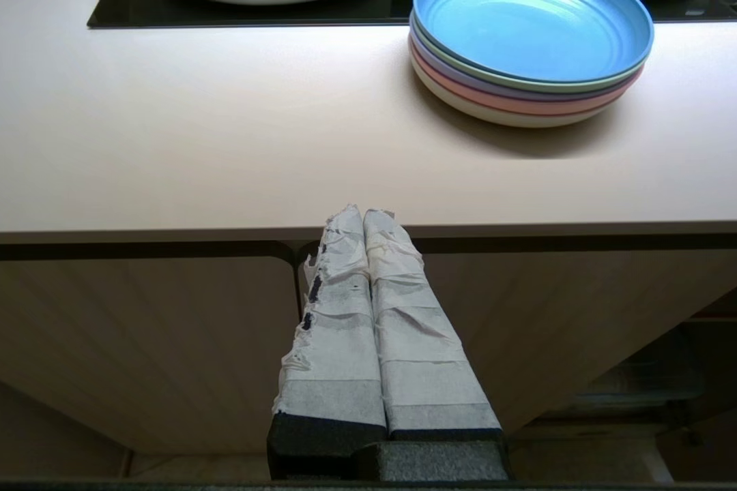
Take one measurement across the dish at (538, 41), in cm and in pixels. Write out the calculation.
Real size ≈ 18.0 cm
Edge pixels: (431, 41), (652, 41)
Size in the image = 652 - 431 = 221 px
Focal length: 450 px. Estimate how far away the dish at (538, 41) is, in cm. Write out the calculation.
Depth = focal length * real size / size in the image = 450 * 18.0 / 221 = 36.7 cm
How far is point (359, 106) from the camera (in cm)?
40.0
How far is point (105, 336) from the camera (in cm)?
46.8
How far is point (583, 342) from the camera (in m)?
0.507
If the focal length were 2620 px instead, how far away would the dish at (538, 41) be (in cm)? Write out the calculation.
Depth = focal length * real size / size in the image = 2620 * 18.0 / 221 = 213.4 cm
